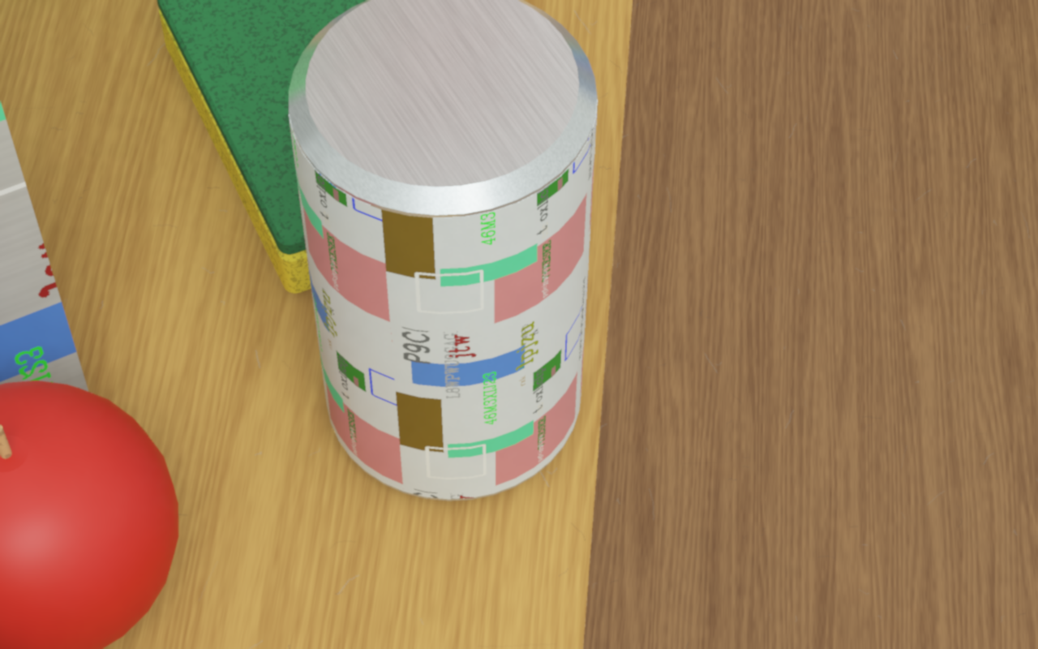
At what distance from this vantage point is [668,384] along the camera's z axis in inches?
61.49

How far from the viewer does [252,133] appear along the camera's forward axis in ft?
1.786

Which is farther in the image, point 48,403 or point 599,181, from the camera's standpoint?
point 599,181

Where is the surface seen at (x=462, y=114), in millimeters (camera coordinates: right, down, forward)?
(-12, -44, 418)

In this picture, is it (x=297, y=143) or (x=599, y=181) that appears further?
(x=599, y=181)

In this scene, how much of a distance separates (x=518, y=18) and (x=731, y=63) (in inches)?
53.13

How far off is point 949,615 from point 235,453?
1.024 m

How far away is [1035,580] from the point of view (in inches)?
57.59

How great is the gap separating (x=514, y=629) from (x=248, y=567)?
6.8 cm

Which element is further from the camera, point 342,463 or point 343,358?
point 342,463

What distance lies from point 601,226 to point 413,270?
14.2 centimetres

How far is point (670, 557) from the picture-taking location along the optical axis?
147.2 centimetres

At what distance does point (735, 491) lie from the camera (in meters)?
1.506

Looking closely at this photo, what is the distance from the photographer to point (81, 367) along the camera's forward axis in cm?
52.8

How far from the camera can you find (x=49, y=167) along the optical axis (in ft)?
1.864

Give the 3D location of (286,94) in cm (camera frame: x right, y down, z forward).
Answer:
(-6.4, -6.4, 55.3)

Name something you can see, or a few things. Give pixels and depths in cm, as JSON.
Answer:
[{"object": "can", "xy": [447, 236], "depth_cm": 41.3}]

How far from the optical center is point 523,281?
43.4cm
